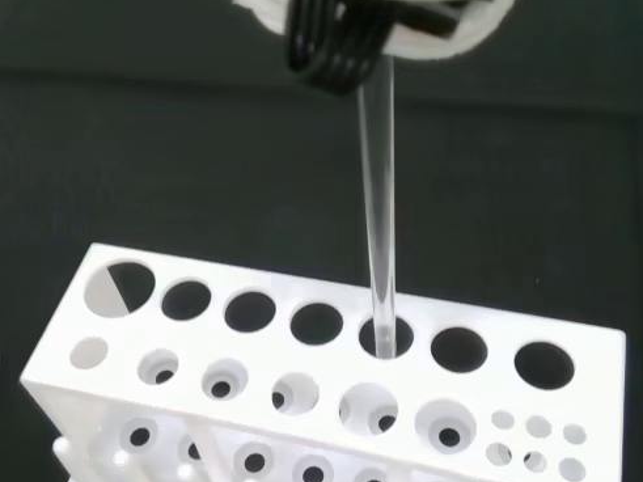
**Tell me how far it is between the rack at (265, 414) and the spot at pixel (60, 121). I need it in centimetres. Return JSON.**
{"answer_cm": 32.4}

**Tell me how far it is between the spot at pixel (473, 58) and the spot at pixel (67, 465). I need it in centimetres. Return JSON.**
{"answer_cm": 37.4}

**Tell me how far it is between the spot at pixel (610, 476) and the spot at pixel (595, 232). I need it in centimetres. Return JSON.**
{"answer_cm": 20.2}

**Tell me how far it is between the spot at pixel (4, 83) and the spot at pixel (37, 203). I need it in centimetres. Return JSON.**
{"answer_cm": 12.7}

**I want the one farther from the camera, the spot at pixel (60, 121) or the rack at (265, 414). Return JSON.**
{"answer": "spot at pixel (60, 121)"}

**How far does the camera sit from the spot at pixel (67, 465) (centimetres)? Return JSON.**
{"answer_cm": 33.0}

